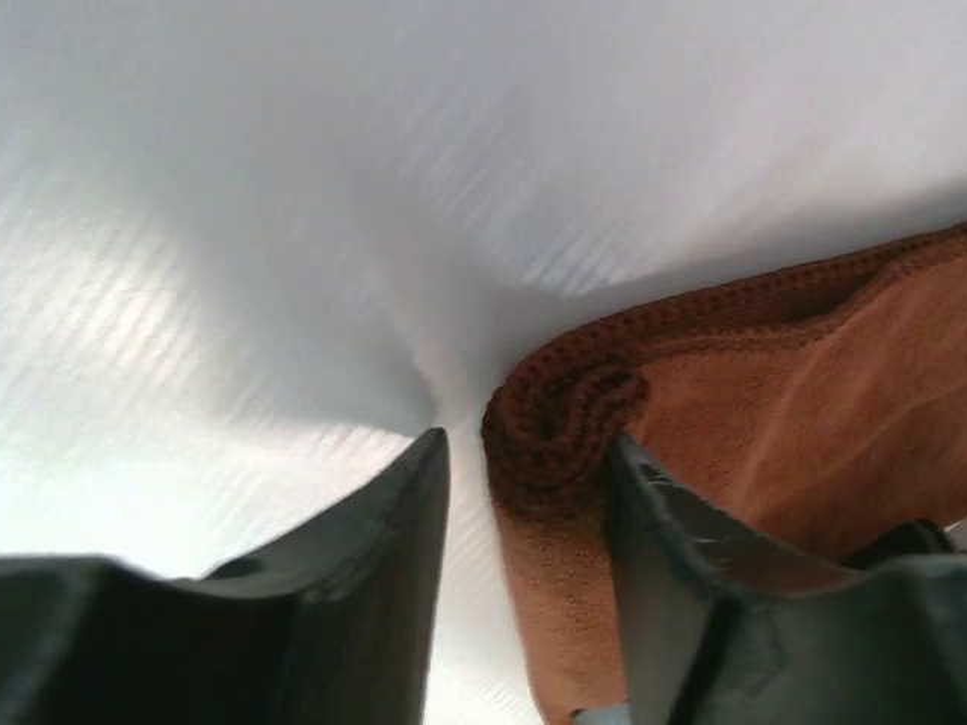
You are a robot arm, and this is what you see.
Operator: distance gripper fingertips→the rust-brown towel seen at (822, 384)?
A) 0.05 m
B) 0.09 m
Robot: B
